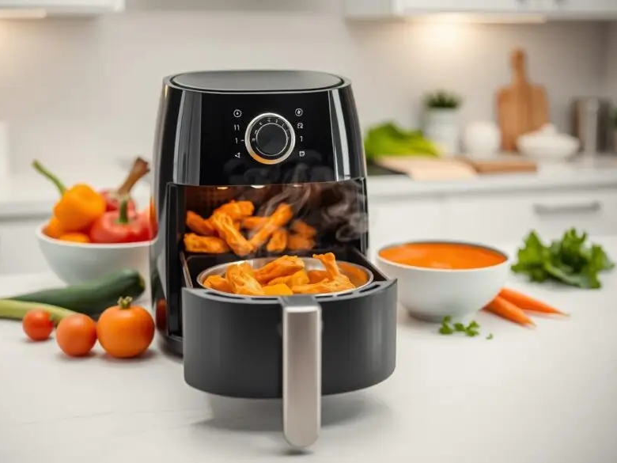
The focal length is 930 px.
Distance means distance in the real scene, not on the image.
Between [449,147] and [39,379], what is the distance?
2531mm

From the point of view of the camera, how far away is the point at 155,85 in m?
3.19

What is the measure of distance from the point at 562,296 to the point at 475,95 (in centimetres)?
225

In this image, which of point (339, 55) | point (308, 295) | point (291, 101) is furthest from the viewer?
point (339, 55)

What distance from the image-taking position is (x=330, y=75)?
124 cm

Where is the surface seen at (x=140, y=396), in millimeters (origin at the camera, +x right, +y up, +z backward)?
(-187, -183, -1030)

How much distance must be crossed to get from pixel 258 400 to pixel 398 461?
0.72 ft

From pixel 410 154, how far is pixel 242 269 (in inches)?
88.4

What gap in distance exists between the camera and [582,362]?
45.2 inches

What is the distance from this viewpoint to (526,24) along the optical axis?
3.61 metres

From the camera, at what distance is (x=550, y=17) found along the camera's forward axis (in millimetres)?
3199

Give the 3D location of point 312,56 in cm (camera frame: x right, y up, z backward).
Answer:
(1, 62, -333)

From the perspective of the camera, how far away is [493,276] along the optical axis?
1251mm

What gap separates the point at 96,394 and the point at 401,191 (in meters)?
1.93

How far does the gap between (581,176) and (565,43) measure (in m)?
0.85

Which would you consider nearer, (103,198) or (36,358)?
(36,358)

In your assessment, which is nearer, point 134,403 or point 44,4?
point 134,403

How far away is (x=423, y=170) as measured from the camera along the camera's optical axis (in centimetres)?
297

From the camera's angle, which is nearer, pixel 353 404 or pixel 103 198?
pixel 353 404

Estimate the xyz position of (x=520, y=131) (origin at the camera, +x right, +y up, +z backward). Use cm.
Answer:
(81, 38, -362)

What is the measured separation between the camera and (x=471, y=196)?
2.97 m

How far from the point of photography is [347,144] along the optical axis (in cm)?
113

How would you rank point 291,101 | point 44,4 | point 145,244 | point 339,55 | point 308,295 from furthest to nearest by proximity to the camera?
1. point 339,55
2. point 44,4
3. point 145,244
4. point 291,101
5. point 308,295
